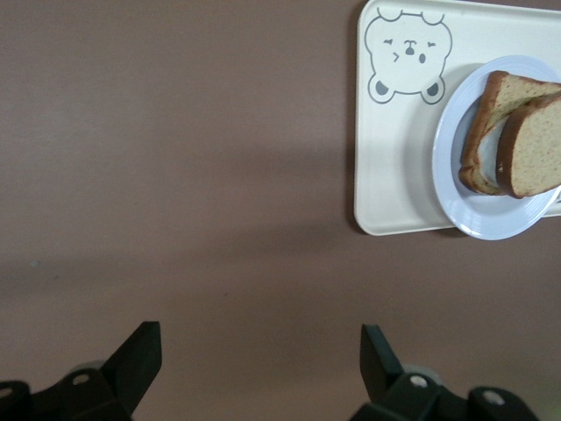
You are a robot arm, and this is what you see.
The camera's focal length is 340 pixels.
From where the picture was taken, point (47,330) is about 0.34 m away.
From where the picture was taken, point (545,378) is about 0.57 m away.
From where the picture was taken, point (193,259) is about 0.37 m away.
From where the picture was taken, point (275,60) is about 0.35 m away.
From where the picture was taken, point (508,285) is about 0.51 m away.
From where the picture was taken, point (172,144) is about 0.34 m away.
